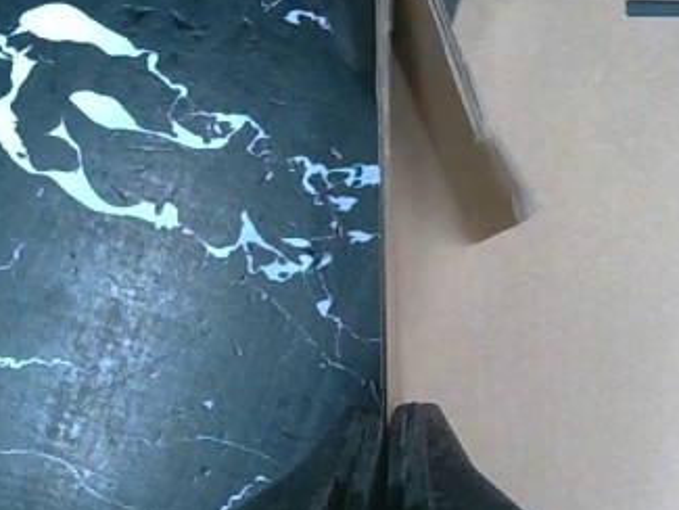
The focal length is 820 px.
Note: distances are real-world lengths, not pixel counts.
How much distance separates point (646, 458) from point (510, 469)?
3.3 centimetres

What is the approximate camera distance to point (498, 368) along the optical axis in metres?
0.188

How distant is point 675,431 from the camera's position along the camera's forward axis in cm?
18.7

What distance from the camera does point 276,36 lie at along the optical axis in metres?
0.196

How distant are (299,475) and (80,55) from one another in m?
0.127

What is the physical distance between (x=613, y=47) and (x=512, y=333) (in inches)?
2.81

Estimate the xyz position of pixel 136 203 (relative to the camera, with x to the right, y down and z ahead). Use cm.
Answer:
(-4.5, -1.1, 19.3)

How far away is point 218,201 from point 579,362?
0.092 m

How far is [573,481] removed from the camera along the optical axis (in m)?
0.186

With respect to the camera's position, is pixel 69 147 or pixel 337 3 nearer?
pixel 337 3

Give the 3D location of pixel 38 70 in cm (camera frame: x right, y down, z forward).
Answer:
(-6.6, -4.1, 19.4)

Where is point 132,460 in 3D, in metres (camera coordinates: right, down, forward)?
(-0.047, 0.047, 0.189)

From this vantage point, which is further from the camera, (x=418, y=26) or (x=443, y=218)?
(x=443, y=218)

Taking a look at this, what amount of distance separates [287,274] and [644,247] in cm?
8.4

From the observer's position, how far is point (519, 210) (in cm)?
18.5

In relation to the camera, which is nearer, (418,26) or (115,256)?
(418,26)

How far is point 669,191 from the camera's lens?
19.0 centimetres

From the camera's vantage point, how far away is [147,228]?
0.193m

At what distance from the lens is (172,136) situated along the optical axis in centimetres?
19.4

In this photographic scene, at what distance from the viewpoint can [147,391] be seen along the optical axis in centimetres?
19.0

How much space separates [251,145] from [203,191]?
0.015m
